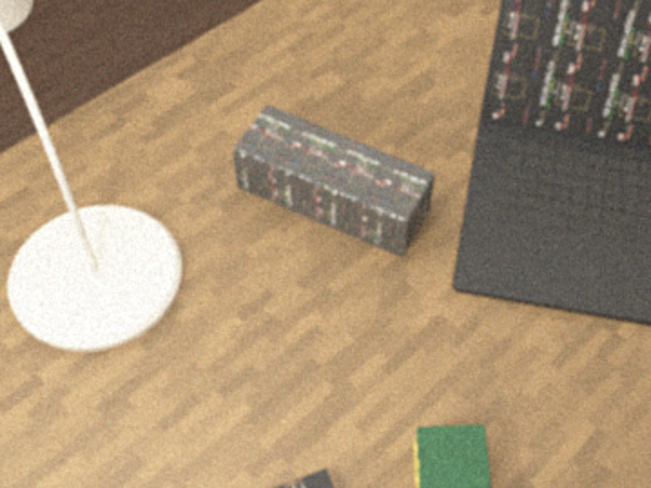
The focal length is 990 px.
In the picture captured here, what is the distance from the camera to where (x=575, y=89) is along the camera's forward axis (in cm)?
109.0

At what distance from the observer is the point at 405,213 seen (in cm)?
99.5

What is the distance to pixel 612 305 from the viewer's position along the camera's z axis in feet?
3.285

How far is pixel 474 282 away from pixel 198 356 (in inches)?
11.14

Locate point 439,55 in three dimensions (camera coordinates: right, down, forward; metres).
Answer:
(0.141, -0.233, 1.209)

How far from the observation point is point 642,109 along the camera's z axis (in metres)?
1.086

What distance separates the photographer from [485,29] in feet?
4.049

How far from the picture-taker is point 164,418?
954mm

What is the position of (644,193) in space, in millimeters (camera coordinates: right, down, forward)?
(357, -56, 1078)

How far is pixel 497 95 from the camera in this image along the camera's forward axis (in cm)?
111.2

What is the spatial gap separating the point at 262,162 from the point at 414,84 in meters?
0.251

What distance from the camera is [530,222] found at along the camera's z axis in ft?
3.467

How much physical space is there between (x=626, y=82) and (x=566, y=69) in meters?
0.069
